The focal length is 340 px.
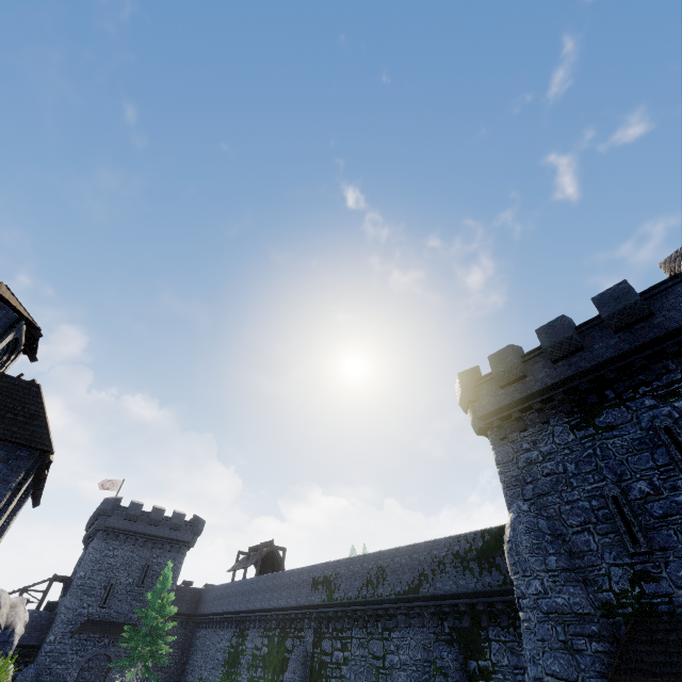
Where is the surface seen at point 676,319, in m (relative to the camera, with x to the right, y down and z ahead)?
(11.92, -0.78, 12.12)

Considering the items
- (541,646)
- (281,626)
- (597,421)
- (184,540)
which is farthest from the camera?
(184,540)

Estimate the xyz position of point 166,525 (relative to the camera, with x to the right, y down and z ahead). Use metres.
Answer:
(-20.88, 22.16, 40.88)

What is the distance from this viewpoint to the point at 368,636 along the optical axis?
20641 mm

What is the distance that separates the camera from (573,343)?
14352 millimetres

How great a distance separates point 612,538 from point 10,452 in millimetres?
21292

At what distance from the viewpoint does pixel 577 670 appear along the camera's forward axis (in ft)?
33.0

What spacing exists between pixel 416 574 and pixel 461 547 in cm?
352

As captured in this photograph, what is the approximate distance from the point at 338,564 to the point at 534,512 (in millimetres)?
16724

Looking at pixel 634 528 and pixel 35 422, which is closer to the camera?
pixel 634 528

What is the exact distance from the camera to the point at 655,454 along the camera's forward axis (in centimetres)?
1130

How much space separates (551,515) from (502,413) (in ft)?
14.6

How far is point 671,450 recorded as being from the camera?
35.9ft

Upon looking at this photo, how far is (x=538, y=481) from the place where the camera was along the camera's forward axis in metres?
13.9

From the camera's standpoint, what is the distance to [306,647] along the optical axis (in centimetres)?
2430

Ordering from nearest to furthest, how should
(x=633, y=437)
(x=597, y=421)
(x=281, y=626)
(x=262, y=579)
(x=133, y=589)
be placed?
(x=633, y=437)
(x=597, y=421)
(x=281, y=626)
(x=262, y=579)
(x=133, y=589)

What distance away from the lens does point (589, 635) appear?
33.9ft

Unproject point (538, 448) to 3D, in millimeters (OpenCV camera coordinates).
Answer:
(8374, 4537, 14445)

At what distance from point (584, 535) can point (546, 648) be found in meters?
3.72

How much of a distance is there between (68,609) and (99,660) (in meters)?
10.6

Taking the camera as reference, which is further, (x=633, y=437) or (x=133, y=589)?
(x=133, y=589)

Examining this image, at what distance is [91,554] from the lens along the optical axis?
118 feet

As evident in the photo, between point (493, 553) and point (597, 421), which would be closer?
point (597, 421)
